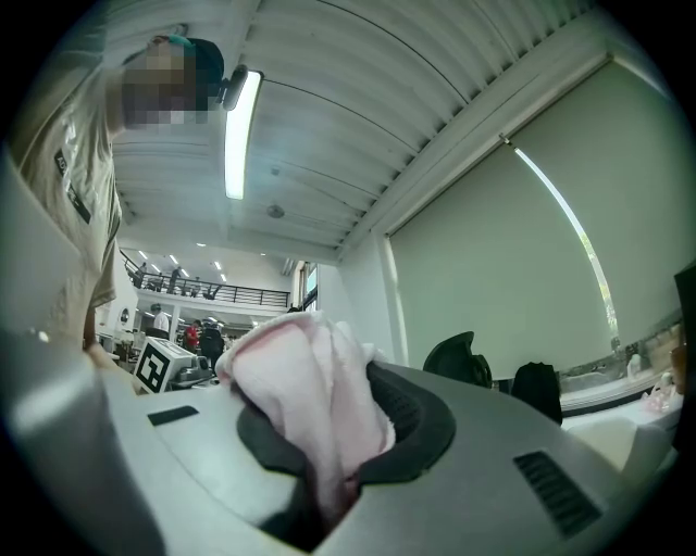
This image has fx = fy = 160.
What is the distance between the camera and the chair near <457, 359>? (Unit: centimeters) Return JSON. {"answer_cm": 42.3}
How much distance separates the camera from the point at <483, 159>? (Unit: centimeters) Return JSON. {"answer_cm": 109.5}
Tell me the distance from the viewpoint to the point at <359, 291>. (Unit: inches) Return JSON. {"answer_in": 95.1}
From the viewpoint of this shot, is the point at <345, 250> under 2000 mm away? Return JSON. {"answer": false}
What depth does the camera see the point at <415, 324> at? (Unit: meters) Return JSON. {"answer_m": 1.693}
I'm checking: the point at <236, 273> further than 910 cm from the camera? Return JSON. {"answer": false}
